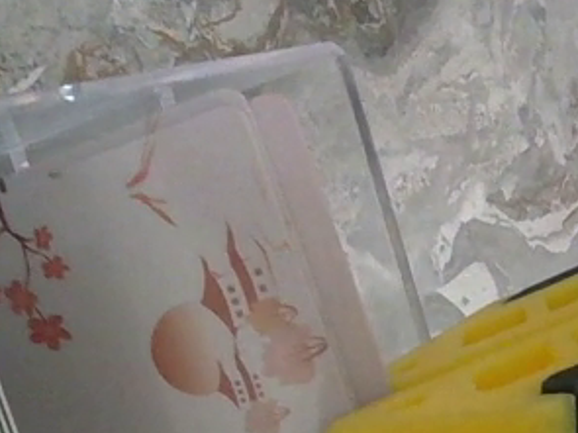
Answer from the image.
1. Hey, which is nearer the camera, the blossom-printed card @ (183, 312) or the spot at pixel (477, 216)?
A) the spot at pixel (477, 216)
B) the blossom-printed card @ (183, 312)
B)
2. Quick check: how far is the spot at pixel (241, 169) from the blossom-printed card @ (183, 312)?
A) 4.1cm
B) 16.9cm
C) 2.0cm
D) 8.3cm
C)
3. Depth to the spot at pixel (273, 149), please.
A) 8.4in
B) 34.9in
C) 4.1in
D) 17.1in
C)
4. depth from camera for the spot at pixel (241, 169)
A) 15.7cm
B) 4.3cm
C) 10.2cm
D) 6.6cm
C)
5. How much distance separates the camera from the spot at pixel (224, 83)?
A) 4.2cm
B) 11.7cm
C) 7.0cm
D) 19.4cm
D)
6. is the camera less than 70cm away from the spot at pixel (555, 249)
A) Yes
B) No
A)
